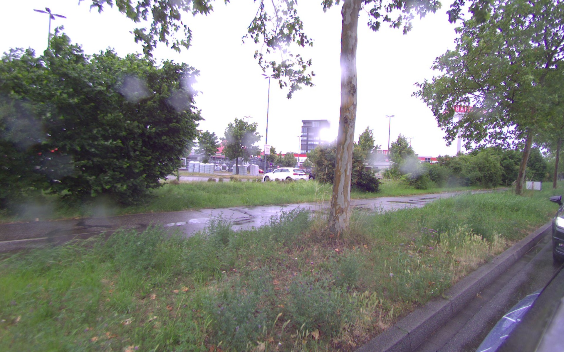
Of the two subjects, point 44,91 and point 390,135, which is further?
point 390,135

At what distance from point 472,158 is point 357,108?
3724 cm

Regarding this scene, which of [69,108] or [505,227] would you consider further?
[69,108]

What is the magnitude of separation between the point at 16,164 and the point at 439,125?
1921 centimetres

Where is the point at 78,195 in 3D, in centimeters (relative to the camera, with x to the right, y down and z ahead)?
(-594, 66, 869)

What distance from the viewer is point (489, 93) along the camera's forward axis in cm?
1409

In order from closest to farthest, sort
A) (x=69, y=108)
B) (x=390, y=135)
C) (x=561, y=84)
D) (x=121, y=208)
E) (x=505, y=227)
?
(x=505, y=227) → (x=69, y=108) → (x=121, y=208) → (x=561, y=84) → (x=390, y=135)

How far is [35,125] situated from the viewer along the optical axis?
323 inches

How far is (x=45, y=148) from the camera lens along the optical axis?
823 cm

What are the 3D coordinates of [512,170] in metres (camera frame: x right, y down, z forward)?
(30.19, -0.20, 37.56)

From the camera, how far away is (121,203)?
30.1 feet

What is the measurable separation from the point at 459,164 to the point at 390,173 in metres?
8.56

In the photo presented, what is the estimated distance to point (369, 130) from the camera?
32.6 meters

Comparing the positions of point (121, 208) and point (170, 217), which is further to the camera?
point (121, 208)

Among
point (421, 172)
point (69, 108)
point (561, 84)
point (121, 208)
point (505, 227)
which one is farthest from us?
point (421, 172)

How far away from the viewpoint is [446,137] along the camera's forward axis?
57.9ft

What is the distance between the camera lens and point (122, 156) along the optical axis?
8.97 meters

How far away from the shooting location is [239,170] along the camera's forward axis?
3908 cm

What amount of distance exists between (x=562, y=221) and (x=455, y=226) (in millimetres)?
1955

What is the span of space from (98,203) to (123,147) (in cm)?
174

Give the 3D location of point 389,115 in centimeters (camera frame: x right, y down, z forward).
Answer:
(2218, -1110, 5835)

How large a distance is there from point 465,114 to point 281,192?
1162 cm

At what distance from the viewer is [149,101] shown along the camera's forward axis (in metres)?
8.32
